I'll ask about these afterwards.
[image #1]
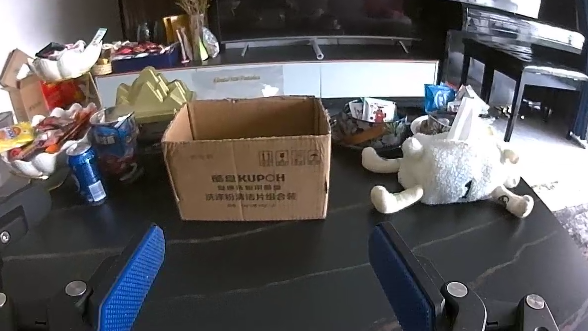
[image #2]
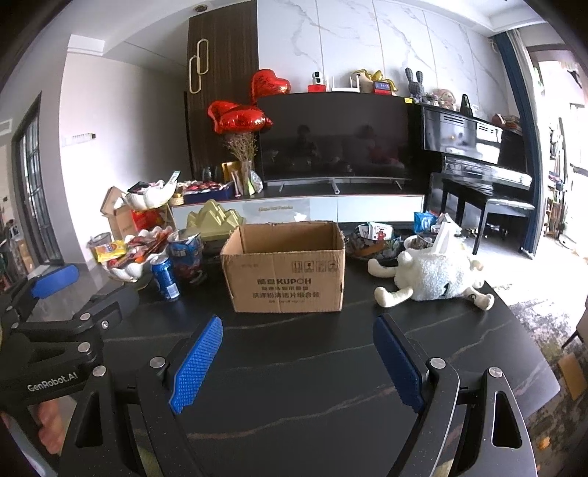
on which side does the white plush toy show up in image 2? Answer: right
